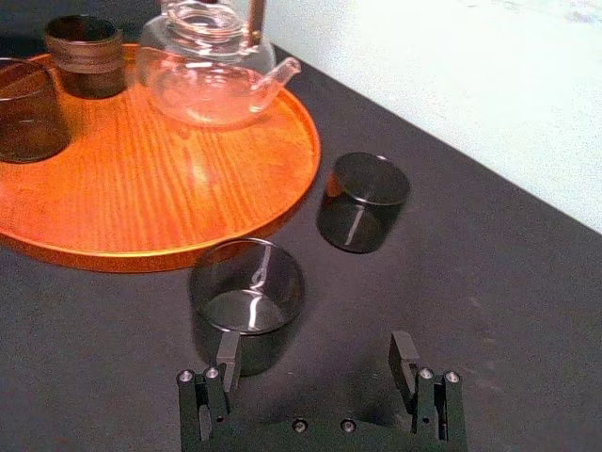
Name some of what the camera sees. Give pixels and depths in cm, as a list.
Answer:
- round orange-brown wooden tray (142,189): 31.2 cm

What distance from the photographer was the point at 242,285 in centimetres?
26.5

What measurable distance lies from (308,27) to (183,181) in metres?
0.344

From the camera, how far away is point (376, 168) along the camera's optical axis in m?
0.319

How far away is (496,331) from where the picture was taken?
0.930ft

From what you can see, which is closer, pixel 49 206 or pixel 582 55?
pixel 49 206

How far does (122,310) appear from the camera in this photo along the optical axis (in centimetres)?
24.1

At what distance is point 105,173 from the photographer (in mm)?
317

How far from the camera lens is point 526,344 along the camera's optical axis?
28.1 centimetres

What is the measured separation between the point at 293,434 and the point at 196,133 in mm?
327

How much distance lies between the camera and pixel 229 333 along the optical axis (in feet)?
0.563

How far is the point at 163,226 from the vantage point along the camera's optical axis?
289mm

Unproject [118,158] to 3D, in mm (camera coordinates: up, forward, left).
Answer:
(66, 333, 166)

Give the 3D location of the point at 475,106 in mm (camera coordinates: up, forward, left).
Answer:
(146, 430, -201)

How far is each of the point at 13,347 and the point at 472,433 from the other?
0.281 meters

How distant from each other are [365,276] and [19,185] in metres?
0.284

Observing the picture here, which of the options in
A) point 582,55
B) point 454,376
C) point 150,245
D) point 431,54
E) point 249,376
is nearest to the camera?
point 454,376

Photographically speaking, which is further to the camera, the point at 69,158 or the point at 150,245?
the point at 69,158
